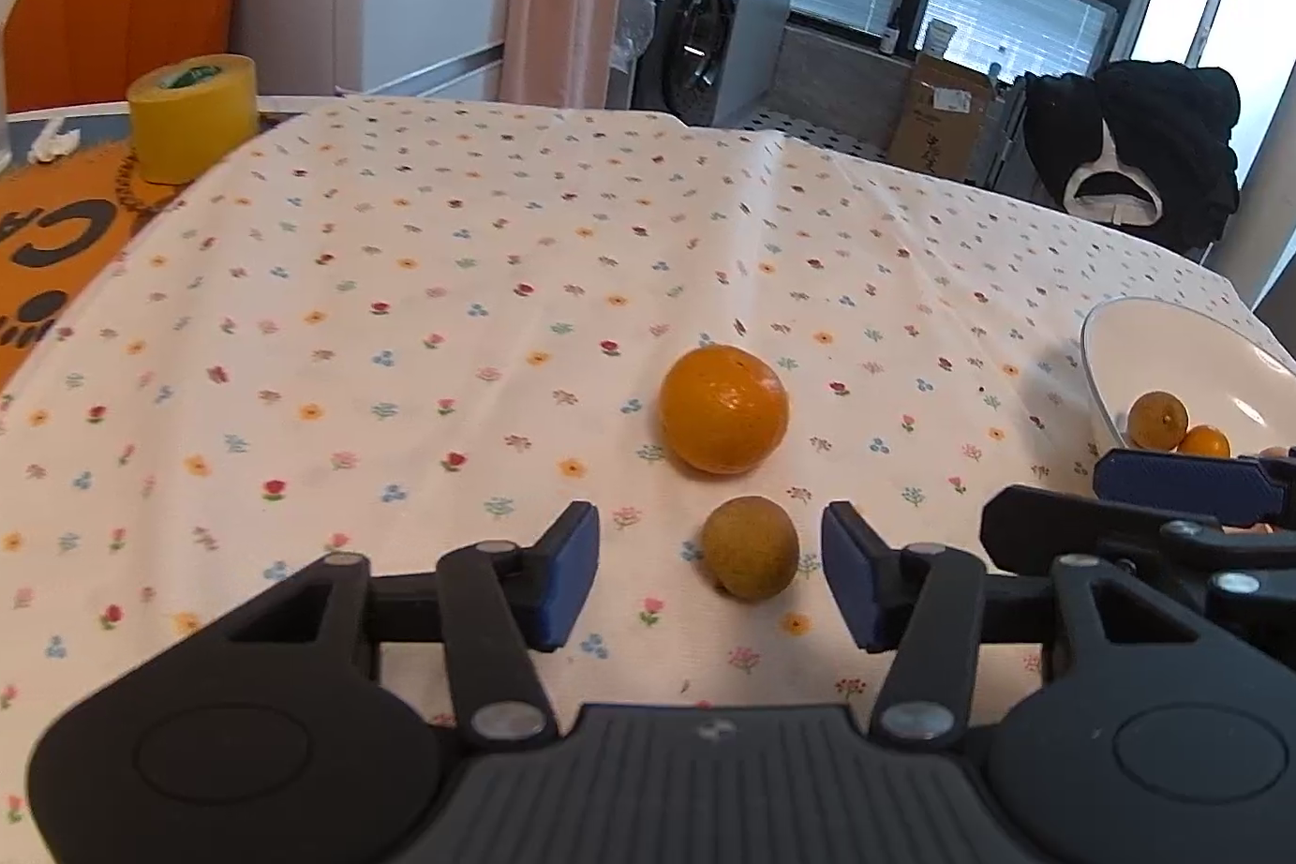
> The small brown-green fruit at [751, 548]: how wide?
My estimate is 1.1 inches.
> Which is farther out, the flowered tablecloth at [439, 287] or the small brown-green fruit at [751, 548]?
The flowered tablecloth is the more distant one.
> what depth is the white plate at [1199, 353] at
I'd estimate 11.4 inches.
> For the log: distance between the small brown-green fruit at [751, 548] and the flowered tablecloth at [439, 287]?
Roughly 6.3 inches in a straight line.
